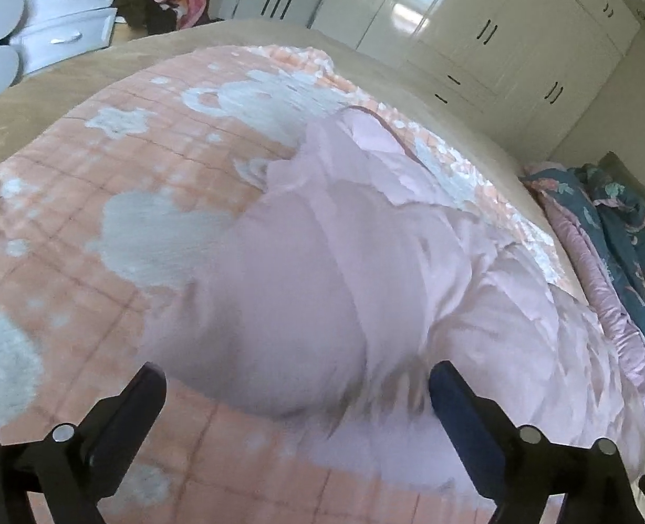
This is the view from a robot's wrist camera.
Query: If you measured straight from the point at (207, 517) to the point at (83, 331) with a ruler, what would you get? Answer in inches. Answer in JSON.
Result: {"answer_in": 4.8}
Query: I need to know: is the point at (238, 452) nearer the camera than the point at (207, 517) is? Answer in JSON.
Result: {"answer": false}
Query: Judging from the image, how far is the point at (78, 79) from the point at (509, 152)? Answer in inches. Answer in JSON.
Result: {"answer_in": 121.8}
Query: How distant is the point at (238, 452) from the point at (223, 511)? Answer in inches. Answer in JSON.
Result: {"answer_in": 1.4}
